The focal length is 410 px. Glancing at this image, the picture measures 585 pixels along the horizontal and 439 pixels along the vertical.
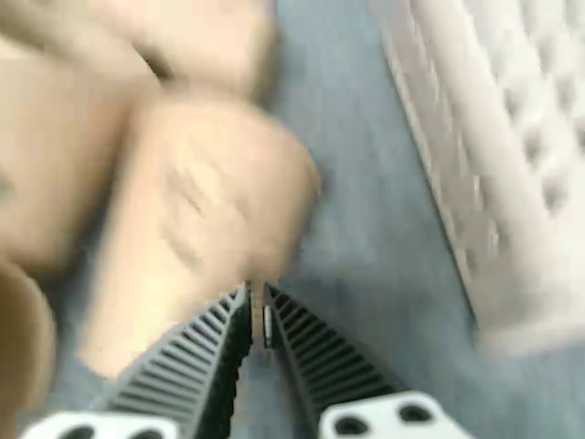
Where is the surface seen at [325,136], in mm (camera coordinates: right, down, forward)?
(19, -35, 186)

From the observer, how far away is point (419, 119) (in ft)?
0.600

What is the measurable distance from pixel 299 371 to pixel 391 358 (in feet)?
0.267

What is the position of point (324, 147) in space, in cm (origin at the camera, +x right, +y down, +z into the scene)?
(1.9, -3.0, 18.5)

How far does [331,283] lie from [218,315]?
0.217 ft

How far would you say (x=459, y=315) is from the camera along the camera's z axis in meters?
0.164

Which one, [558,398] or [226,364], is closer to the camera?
[226,364]

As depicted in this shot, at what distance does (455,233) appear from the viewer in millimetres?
167

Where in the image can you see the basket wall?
(494, 145)

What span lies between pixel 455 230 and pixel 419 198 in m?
0.021

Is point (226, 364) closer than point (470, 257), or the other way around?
point (226, 364)

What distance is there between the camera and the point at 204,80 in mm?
186

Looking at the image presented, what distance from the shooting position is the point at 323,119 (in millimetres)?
189

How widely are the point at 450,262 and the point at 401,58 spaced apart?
0.094 meters

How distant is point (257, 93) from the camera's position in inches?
7.43

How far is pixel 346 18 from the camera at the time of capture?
0.686ft

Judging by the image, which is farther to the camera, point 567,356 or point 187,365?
point 567,356

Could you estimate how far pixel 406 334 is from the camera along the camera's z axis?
160mm
